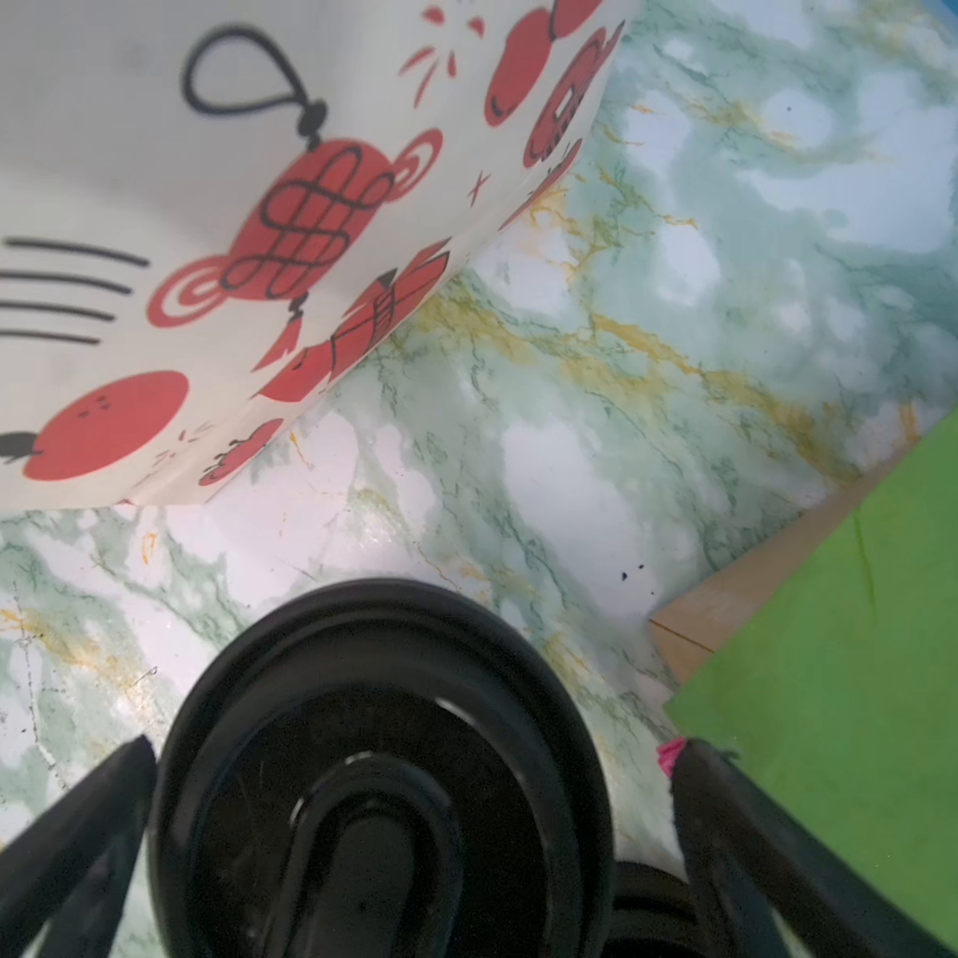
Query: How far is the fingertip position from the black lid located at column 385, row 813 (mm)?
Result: 8 millimetres
